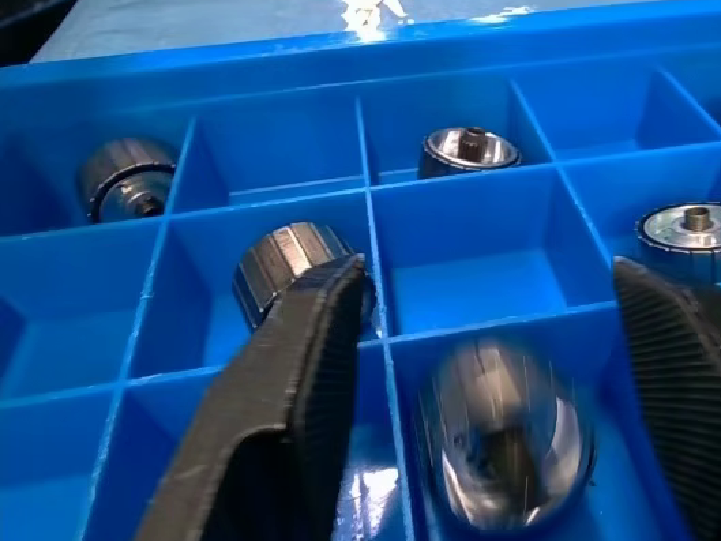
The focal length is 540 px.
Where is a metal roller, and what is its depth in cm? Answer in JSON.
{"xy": [506, 450], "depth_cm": 10.5}
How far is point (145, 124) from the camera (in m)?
0.17
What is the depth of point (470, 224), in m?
0.16
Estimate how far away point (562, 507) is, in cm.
10.6
